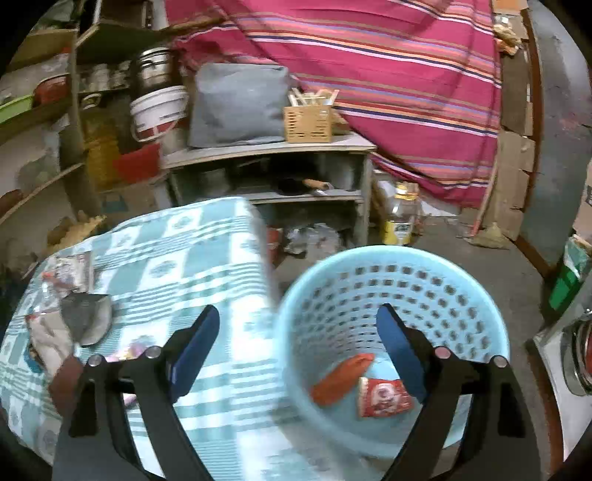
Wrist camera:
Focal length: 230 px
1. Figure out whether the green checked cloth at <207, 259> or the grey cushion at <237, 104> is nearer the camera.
the green checked cloth
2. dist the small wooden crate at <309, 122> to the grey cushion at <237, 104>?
11 in
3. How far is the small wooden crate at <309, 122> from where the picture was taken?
27 in
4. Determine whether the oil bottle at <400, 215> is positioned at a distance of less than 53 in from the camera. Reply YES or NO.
YES
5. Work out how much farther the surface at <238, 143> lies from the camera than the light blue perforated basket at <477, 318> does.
24 in
